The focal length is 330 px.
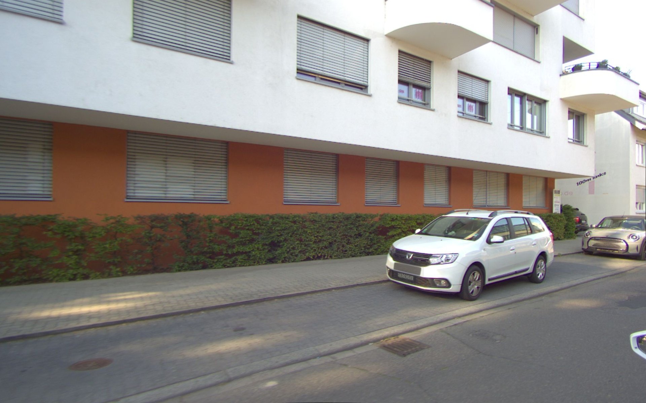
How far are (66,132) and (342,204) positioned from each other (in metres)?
7.19

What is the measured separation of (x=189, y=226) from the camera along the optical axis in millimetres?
8245

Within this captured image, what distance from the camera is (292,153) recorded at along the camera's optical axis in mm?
9924

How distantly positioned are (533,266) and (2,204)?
11.0 m

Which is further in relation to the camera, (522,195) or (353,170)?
(522,195)

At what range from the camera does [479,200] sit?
1465 centimetres

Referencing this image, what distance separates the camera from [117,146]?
24.6 ft

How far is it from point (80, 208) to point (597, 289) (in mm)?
10848

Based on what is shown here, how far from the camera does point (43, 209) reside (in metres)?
6.83

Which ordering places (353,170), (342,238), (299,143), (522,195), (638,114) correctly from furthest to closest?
(638,114), (522,195), (353,170), (342,238), (299,143)

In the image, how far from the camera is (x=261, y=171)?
927 cm

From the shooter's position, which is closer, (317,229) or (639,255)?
(317,229)

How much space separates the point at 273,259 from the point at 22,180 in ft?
18.2

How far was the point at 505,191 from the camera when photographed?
612 inches

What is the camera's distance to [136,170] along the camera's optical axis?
7792 mm

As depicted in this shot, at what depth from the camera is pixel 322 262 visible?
882 centimetres

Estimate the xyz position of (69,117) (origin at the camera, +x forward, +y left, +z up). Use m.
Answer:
(6.62, 5.10, 1.67)

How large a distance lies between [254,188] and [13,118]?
5107 mm

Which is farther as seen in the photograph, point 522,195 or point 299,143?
point 522,195

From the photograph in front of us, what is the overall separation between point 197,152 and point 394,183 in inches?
267

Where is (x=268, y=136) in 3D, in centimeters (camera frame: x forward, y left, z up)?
(830, 142, 162)

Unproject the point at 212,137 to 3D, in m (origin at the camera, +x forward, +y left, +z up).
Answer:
(8.43, 2.88, 1.63)

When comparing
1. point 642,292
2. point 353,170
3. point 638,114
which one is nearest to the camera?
point 642,292
